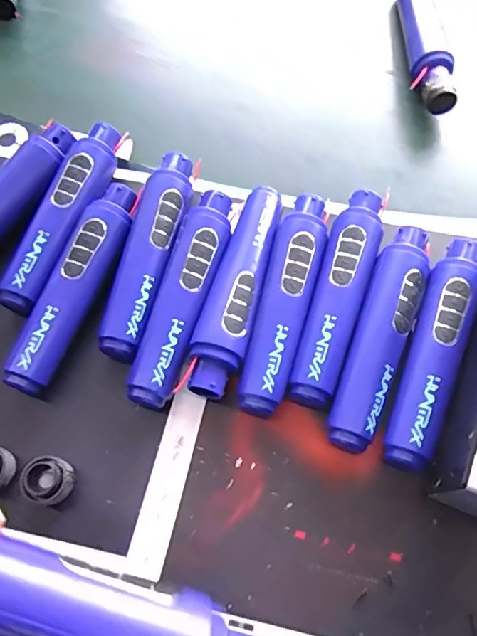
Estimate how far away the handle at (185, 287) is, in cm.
38.1
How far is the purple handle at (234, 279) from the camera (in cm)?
38.3
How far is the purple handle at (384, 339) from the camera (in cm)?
36.6
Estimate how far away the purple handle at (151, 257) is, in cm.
39.6
